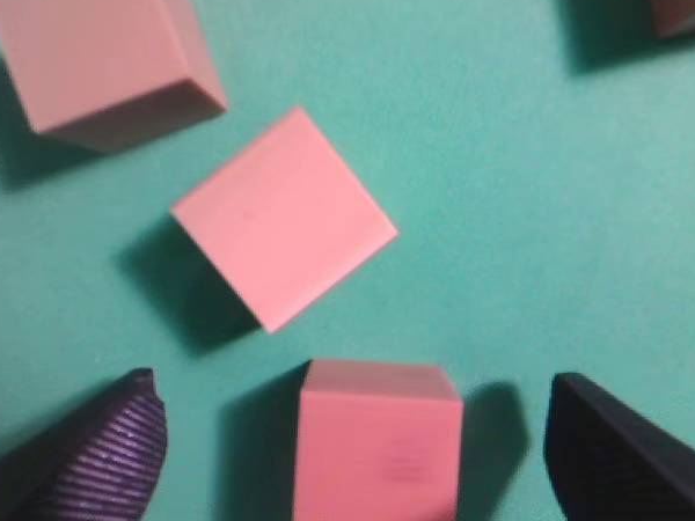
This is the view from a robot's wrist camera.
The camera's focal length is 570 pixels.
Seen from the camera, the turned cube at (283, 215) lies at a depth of 4.1 inches.
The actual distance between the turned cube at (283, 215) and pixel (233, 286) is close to 0.6 inches.
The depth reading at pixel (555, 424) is 4.5 inches.
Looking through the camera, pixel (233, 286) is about 4.1 inches away.
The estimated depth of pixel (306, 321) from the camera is 5.3 inches.
